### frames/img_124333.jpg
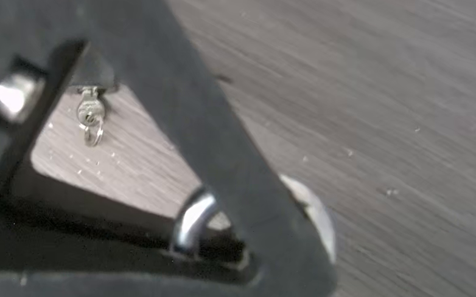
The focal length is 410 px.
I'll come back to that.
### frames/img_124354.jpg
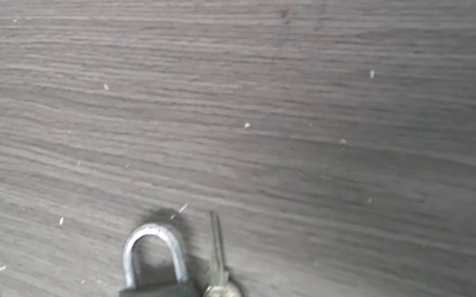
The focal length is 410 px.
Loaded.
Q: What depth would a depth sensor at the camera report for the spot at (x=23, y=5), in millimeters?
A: 197 millimeters
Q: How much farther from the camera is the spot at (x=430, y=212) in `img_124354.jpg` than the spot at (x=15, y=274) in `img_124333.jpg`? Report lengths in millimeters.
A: 99 millimeters
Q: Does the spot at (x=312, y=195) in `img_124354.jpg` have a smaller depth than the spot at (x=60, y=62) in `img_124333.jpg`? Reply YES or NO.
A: NO
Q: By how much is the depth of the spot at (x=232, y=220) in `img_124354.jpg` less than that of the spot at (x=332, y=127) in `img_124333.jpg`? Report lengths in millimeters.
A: 65 millimeters
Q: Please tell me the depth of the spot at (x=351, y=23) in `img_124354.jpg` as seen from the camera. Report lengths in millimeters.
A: 166 millimeters
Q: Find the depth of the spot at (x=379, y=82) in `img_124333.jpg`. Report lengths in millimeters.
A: 236 millimeters
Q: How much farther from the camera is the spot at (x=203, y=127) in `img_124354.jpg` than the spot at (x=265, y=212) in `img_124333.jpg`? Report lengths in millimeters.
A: 102 millimeters
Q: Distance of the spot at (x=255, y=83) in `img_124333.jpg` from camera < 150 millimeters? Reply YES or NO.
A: NO
